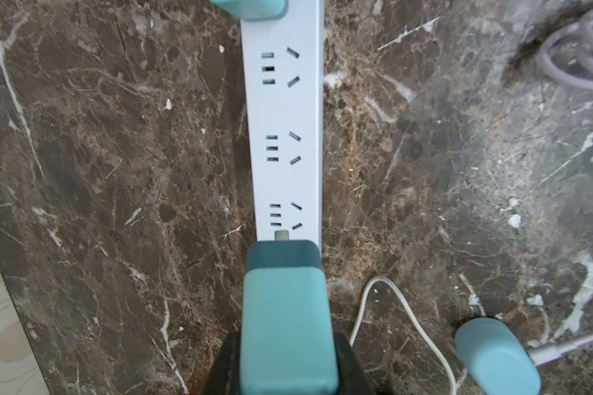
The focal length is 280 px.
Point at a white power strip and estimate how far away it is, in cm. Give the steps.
Location: (282, 44)
Edge pixels: (246, 93), (322, 94)
Size in pixels = √((322 − 246)² + (94 − 93)²) = 76 px
Actual size ≈ 4.4 cm
Distance from the camera = focal length × actual size / size in pixels = 280 × 4.4 / 76 = 16.2 cm
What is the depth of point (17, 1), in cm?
20.5
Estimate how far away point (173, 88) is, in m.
0.20
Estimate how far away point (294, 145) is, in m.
0.17
